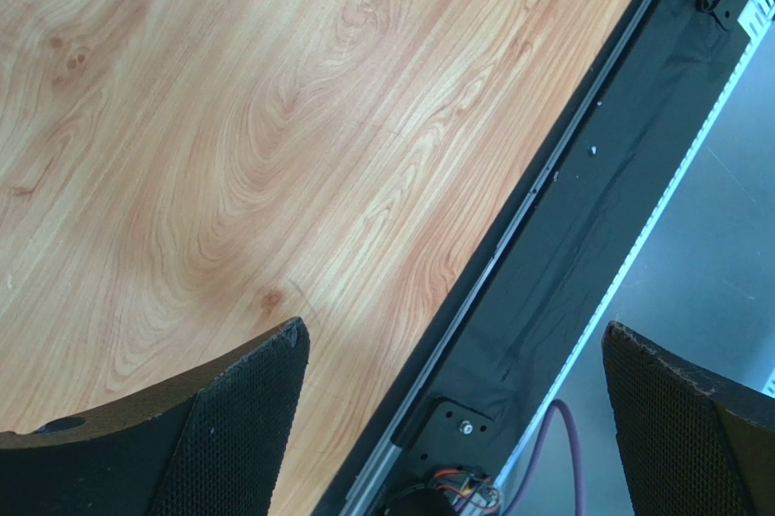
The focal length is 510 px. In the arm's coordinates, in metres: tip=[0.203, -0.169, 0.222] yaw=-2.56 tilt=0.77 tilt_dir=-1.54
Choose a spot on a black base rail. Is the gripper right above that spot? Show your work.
Black base rail: pixel (559, 275)
Where the gripper would land: (307, 227)
Gap right in the image ≈ 0.214 m
Gap up in the image ≈ -0.056 m
Image right, in the arm's axes = (cos(yaw), sin(yaw)) = (cos(-2.56), sin(-2.56)) = (-0.836, -0.549)
Image up, in the arm's axes = (-sin(yaw), cos(yaw)) = (0.549, -0.836)
Move = gap right · image right + gap up · image up = 0.214 · (-0.836, -0.549) + (-0.056) · (0.549, -0.836) = (-0.210, -0.071) m
New position = tip + move = (0.203, -0.169) + (-0.210, -0.071) = (-0.007, -0.240) m
Distance to move = √((-0.210)² + (-0.071)²) = 0.222 m
Lined up (within 0.02 m)? 0.222 ≥ 0.02, so no
